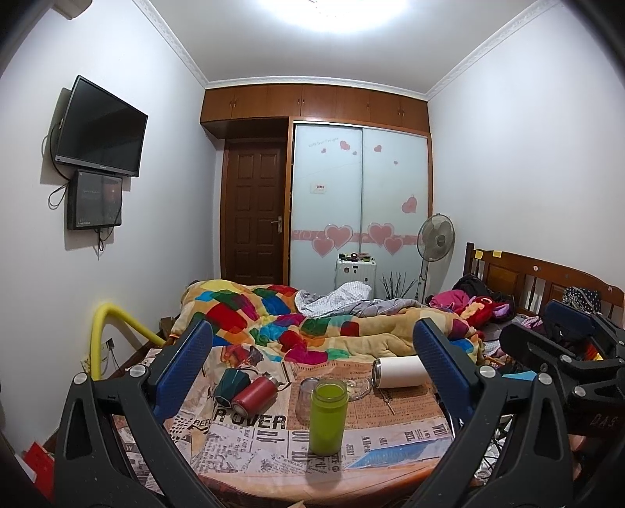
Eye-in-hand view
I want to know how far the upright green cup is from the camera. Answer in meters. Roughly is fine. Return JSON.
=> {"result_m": 0.3}
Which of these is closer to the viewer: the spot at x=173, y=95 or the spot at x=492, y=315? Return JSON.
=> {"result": "spot at x=492, y=315"}
